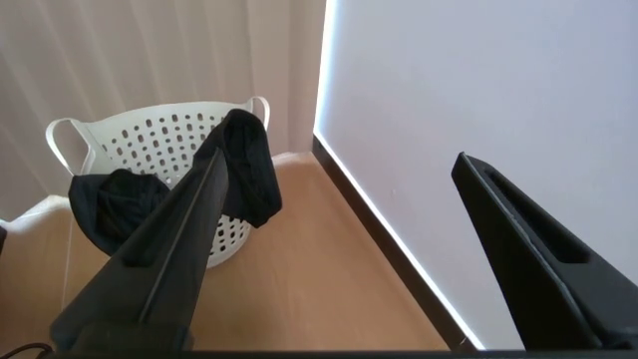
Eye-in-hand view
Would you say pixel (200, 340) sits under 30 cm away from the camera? No
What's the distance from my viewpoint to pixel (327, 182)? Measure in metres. It's roughly 1.184 m from the lens.
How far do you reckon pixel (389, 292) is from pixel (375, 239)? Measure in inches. Somewhere around 6.8 in.
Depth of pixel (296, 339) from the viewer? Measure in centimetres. I'd estimate 77.6 cm.
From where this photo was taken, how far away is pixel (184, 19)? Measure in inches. Roughly 31.5 in.
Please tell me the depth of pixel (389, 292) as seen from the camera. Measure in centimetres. Roughly 88.4 cm from the viewpoint.
